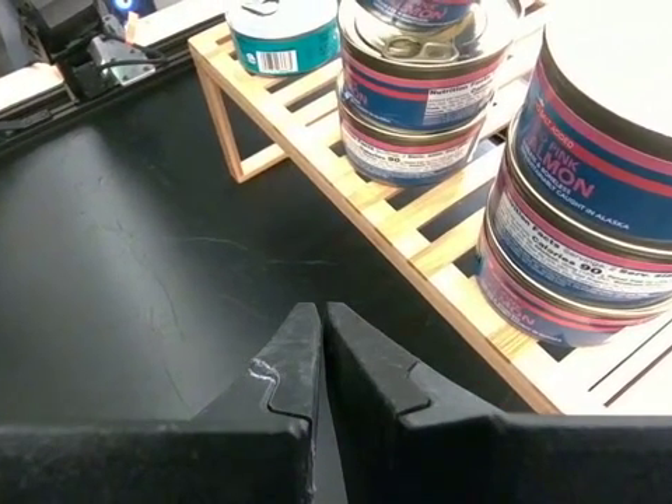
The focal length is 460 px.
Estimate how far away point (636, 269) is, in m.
0.142
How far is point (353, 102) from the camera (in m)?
0.237
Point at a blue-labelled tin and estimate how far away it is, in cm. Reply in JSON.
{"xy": [419, 77], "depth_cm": 19.9}
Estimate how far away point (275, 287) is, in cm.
43.3
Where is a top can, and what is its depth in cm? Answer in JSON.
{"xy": [643, 65], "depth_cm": 11.9}
